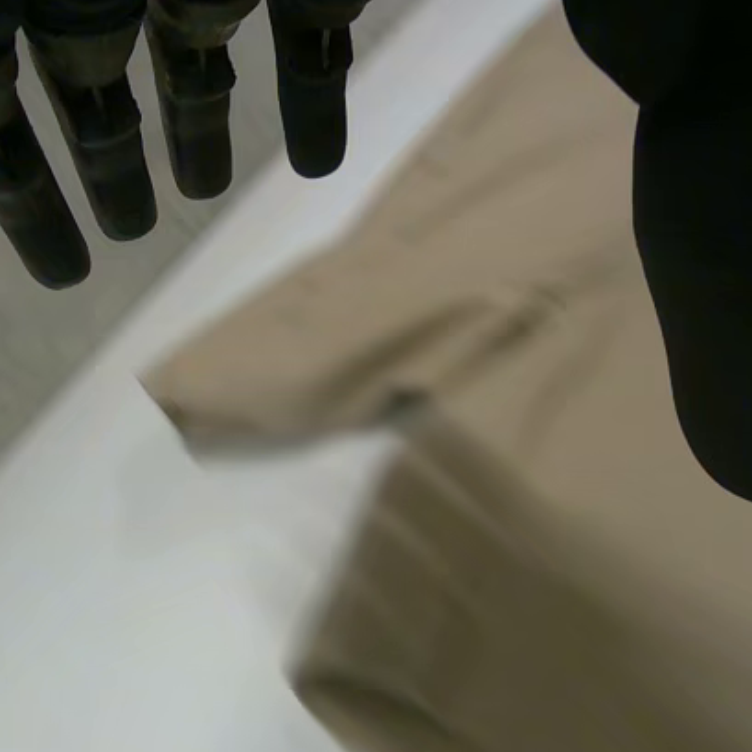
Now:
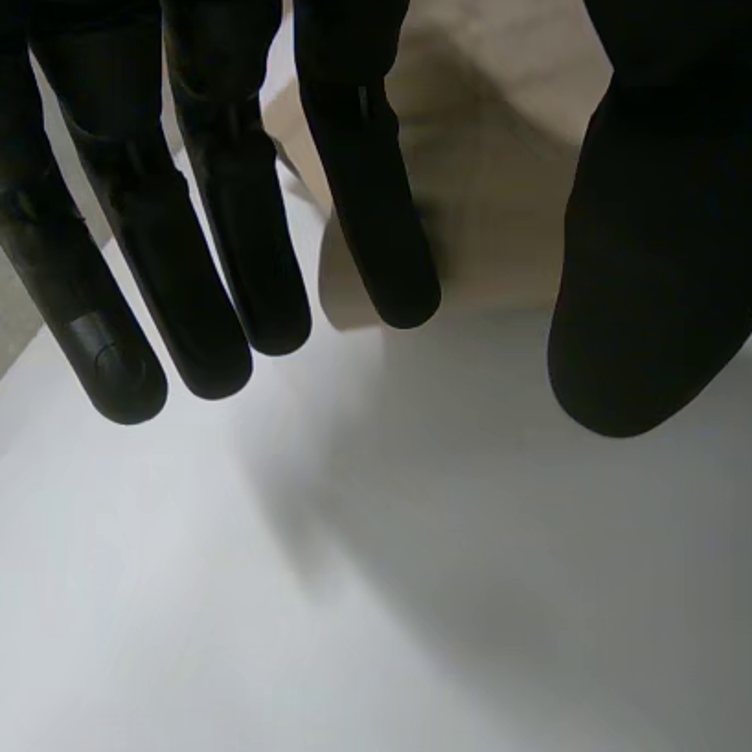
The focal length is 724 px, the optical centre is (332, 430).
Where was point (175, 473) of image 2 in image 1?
[82, 611]
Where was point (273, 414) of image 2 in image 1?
[144, 574]
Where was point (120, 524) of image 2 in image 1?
[43, 647]
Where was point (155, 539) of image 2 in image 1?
[68, 654]
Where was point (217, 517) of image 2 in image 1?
[108, 637]
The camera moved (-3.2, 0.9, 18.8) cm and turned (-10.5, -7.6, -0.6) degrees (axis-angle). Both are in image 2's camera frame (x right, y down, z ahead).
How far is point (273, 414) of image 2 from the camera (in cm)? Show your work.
Match in image 1: (144, 574)
Lens distortion: small
With the camera's turn undone = (144, 574) rotated by (10.5, 7.6, 0.6) degrees = (246, 436)
Shift in x = 246 - 273 = -27 px
Pixels from centre = 246 - 332 = -86 px
Depth = (focal length * move right - pixels from centre * move ahead) / shift = (724 * (-3.2) - (-86) * 18.8) / (-27) = (-2316.8 - (-1616.8)) / (-27) = -700 / (-27) = 25.9 cm
